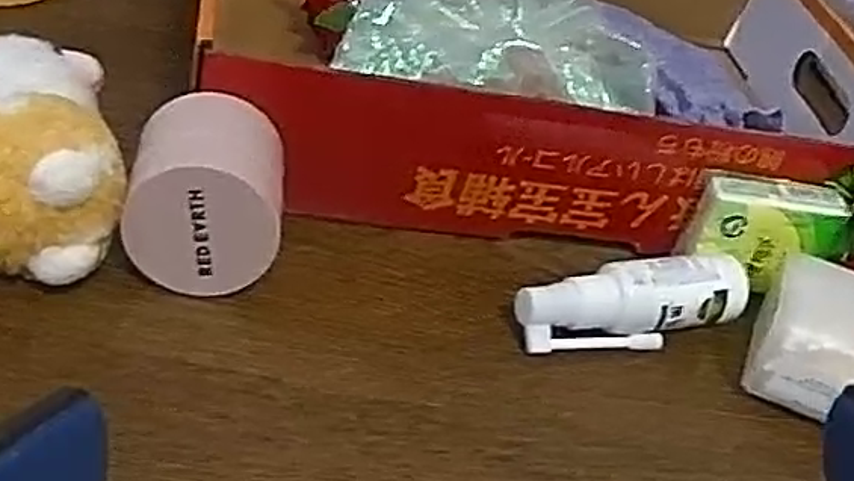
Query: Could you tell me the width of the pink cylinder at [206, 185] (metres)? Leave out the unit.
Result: 0.051
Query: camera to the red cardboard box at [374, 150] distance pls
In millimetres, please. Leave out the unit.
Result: 426
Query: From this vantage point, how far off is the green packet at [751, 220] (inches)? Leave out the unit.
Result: 17.6
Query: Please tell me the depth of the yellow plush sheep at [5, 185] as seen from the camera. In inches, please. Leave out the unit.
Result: 13.3
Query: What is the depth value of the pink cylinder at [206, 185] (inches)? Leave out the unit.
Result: 14.3
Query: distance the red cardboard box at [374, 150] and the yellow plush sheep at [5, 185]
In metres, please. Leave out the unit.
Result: 0.142
